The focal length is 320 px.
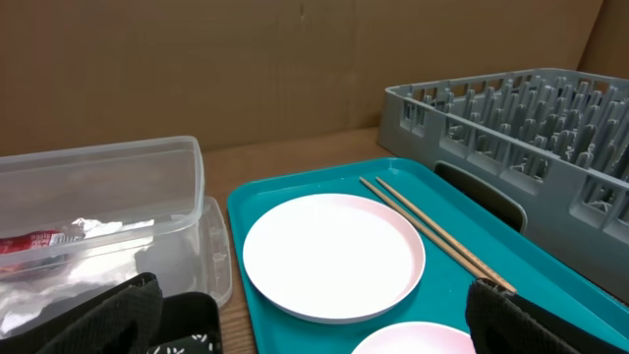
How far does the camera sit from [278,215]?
38.0 cm

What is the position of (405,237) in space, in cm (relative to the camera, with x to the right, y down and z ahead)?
(10.0, 6.6, 35.4)

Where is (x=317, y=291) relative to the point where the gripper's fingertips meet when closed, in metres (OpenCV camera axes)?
(0.003, 0.073, 0.207)

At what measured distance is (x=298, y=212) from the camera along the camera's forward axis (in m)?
0.393

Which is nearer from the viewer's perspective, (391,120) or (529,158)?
(529,158)

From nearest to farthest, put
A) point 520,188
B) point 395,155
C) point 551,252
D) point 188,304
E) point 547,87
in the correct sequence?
point 188,304 → point 551,252 → point 520,188 → point 395,155 → point 547,87

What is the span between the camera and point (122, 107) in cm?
51.7

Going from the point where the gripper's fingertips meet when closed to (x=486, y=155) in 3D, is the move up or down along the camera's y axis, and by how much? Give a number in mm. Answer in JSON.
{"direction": "up", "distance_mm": 63}

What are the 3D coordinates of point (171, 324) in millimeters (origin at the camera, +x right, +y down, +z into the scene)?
(-116, 118, 255)

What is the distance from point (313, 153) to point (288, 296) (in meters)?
0.324

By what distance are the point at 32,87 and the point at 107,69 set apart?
0.346 ft

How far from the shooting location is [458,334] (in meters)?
0.213

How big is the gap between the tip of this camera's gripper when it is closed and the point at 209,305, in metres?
0.189

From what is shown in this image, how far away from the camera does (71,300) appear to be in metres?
0.258

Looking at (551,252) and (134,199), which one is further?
(134,199)

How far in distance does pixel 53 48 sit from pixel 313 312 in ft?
1.682

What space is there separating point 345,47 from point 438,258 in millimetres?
421

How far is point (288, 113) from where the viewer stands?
2.017 ft

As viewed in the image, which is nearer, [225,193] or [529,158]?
[529,158]

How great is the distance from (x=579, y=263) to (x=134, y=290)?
15.95 inches

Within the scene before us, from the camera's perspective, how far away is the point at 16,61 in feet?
1.470

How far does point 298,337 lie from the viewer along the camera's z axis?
266mm

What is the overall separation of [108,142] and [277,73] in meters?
0.311

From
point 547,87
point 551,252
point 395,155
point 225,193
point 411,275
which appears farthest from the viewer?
point 547,87

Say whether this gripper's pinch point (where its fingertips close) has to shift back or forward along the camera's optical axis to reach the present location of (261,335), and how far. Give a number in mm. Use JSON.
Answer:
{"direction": "forward", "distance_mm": 160}

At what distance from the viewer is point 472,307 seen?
0.093 meters

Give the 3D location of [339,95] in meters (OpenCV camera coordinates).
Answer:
(0.048, -0.163, 0.634)
